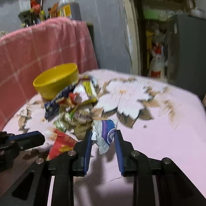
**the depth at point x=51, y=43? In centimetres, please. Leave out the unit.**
31.7

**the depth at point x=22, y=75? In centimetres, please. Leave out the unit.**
25.5

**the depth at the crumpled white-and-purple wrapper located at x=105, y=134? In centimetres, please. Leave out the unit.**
10.4

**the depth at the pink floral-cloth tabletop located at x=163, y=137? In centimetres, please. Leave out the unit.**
12.3

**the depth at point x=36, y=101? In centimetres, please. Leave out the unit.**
27.2

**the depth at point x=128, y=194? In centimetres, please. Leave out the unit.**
8.0

